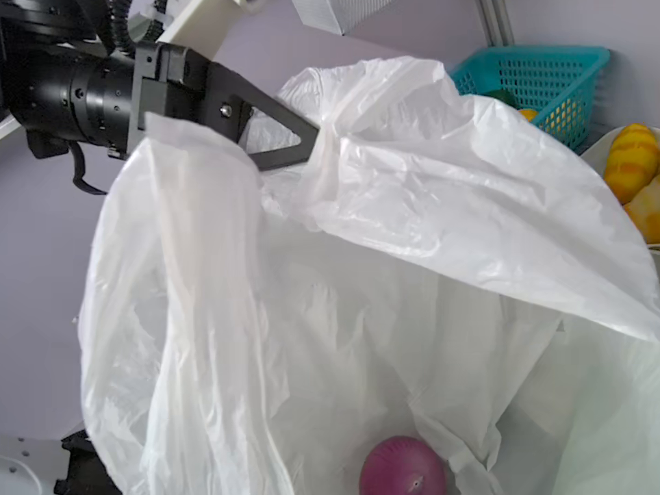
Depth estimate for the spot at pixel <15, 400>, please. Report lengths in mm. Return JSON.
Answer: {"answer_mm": 742}
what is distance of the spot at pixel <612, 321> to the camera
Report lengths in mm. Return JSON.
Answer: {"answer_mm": 137}
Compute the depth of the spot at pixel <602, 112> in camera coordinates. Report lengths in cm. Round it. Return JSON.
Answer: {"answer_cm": 64}
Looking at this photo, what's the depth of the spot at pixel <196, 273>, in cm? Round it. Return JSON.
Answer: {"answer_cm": 16}
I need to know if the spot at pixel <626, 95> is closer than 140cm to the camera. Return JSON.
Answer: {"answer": true}
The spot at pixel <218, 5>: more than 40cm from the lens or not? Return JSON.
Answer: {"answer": false}
